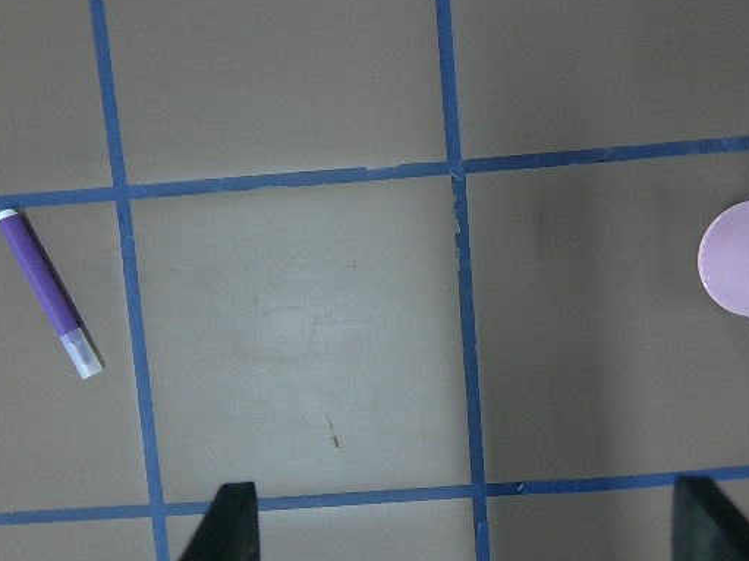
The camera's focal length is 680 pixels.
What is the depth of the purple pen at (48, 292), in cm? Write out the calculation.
Physical span ≈ 13.4 cm
Edges: (4, 211), (93, 374)
Span in pixels = √((93 - 4)² + (374 - 211)²) = 186 px
Distance = focal length · physical span / span in pixels = 680 · 13.4 / 186 = 49.0 cm
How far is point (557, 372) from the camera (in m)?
0.49
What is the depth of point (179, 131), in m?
0.48
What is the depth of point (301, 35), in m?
0.47
